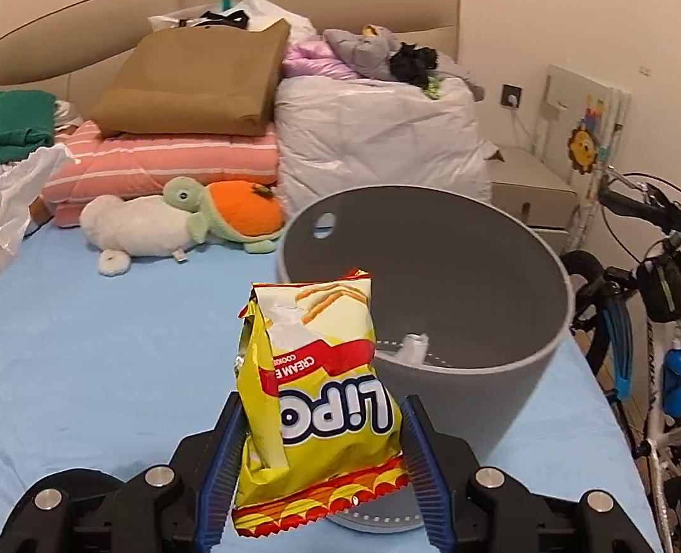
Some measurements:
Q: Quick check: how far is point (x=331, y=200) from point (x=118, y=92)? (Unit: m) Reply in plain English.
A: distance from point (x=331, y=200) to point (x=118, y=92) is roughly 0.717 m
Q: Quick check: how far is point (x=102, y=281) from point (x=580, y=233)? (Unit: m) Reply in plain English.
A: distance from point (x=102, y=281) to point (x=580, y=233) is roughly 1.498 m
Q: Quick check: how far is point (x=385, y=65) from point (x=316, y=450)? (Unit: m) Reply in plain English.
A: distance from point (x=385, y=65) to point (x=316, y=450) is roughly 0.830 m
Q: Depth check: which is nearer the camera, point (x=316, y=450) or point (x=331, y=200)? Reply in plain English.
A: Between point (x=316, y=450) and point (x=331, y=200), the one closer to the camera is point (x=316, y=450).
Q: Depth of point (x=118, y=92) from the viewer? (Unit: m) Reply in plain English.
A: The distance from the camera to point (x=118, y=92) is 0.710 m.
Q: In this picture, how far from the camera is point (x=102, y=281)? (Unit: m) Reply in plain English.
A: From where the picture was taken, point (x=102, y=281) is about 0.652 m away.
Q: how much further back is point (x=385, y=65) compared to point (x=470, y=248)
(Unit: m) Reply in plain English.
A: Measured from the camera, point (x=385, y=65) sits behind point (x=470, y=248) by 0.389 m.
